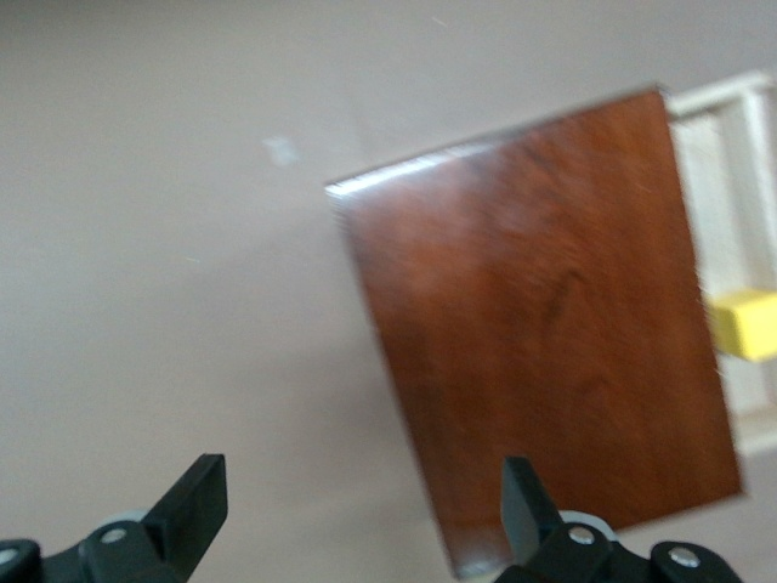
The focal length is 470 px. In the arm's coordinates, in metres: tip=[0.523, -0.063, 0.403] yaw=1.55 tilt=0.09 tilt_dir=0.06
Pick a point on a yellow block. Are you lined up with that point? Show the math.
Yellow block: at (743, 315)
Where the gripper would land: (376, 330)
Offset right in the picture ≈ 0.325 m
Offset up in the picture ≈ -0.007 m, after correcting for the viewing angle (in raw pixels, the point is above the landing spot)
Picture right, in the arm's axes = (cos(yaw), sin(yaw)) = (cos(1.55), sin(1.55)) = (0.021, 1.000)
Picture up, in the arm's axes = (-sin(yaw), cos(yaw)) = (-1.000, 0.021)
Move = offset right × picture right + offset up × picture up = 0.325 × (0.021, 1.000) + (-0.007) × (-1.000, 0.021) = (0.014, 0.325) m
Target = tip + move = (0.523, -0.063) + (0.014, 0.325) = (0.537, 0.262) m
Distance to move = √(0.014² + 0.325²) = 0.325 m
Lined up (within 0.02 m)? 0.325 ≥ 0.02, so no
